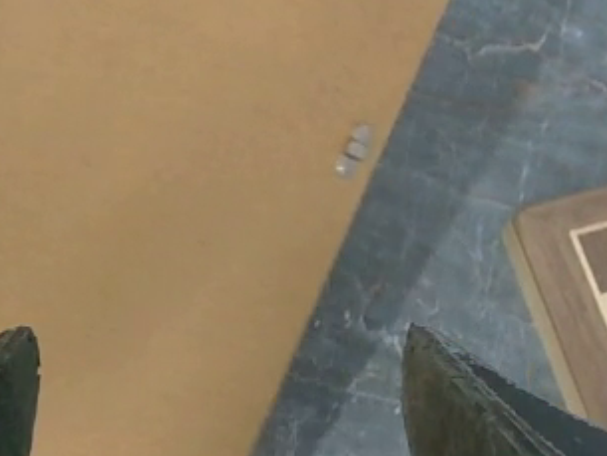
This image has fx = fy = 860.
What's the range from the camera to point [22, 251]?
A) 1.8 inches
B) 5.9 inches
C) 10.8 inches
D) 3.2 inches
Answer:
C
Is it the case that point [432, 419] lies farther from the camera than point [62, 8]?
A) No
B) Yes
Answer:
A
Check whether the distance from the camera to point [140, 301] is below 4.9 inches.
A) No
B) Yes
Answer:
A
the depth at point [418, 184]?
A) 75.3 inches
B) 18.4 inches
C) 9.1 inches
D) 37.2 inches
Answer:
B
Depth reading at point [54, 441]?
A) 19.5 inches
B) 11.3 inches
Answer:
B
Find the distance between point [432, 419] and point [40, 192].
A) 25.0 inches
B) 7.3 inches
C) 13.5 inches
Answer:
B
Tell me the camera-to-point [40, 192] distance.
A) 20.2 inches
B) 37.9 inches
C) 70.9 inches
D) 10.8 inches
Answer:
D
